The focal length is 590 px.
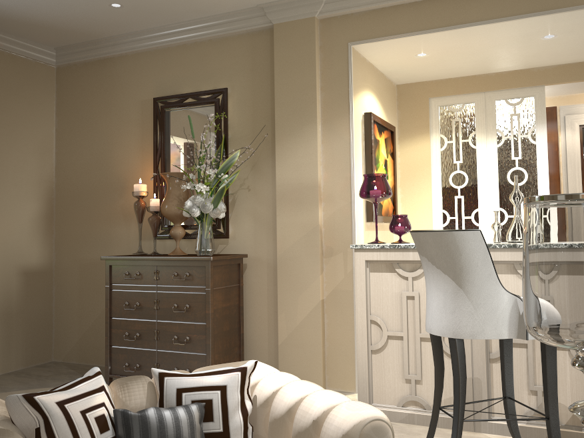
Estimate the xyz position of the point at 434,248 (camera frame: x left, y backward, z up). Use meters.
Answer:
(-0.55, -2.27, -0.11)

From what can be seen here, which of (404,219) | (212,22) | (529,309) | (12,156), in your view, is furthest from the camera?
(12,156)

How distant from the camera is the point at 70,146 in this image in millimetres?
4457

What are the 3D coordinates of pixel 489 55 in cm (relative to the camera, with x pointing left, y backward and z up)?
(-128, -380, 106)

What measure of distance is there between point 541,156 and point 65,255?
353 cm

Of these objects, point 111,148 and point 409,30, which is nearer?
point 409,30

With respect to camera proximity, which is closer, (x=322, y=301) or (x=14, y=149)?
(x=322, y=301)

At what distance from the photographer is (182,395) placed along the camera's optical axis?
4.87 ft

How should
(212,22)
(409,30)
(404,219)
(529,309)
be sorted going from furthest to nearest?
(212,22) → (409,30) → (404,219) → (529,309)

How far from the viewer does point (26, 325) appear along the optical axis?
14.0 feet

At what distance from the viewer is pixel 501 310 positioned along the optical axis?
7.24 ft

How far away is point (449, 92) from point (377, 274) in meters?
1.95

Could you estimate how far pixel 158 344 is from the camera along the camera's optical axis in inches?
139

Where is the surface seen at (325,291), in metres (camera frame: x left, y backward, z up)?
(-0.20, -3.57, -0.44)

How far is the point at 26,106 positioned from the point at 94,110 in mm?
483

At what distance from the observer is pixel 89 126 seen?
14.4 ft

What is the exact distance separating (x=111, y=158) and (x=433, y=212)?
241cm

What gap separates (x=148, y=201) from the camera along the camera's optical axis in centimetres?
414

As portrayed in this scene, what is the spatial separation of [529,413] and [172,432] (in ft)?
6.38

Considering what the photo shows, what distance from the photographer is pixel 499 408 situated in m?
2.77

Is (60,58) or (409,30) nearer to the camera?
(409,30)

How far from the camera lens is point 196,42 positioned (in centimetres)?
400

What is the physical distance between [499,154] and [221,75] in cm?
204
